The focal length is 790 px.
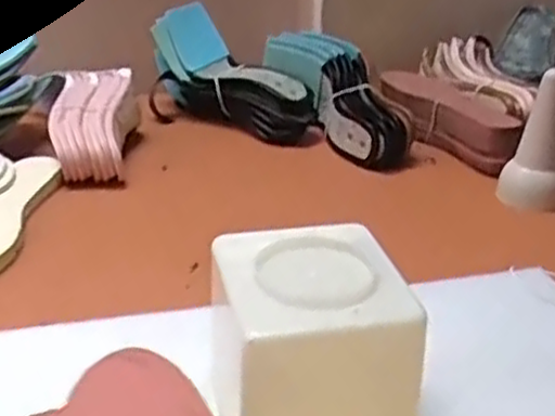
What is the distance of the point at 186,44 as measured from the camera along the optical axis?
949mm

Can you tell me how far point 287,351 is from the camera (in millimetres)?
385

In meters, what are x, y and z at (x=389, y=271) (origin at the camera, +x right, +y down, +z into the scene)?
(0.062, 0.035, 0.433)

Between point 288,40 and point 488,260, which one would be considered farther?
point 288,40

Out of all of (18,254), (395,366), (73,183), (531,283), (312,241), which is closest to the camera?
(395,366)

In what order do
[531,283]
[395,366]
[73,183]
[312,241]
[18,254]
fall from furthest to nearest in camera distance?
1. [73,183]
2. [18,254]
3. [531,283]
4. [312,241]
5. [395,366]

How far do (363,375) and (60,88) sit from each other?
1.954ft

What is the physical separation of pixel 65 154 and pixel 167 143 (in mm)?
135

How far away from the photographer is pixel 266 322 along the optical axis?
0.406 metres

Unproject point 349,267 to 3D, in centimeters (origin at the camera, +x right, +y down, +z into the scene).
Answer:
(4.0, 3.3, 43.8)

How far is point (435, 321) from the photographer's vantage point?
604 millimetres

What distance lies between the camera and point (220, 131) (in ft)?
3.055

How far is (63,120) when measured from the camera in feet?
2.637

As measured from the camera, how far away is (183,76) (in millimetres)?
939

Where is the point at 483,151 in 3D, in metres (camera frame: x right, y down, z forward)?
(0.215, -0.059, 0.810)

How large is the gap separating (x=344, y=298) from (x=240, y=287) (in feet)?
0.186

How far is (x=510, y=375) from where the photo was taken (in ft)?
1.833

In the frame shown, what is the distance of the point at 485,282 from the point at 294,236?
0.756 feet

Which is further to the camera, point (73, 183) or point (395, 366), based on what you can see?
point (73, 183)

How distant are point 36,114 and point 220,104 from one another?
20.6 cm

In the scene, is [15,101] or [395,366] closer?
[395,366]

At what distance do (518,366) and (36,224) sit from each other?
1.419ft

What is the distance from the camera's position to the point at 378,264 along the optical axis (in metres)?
0.441
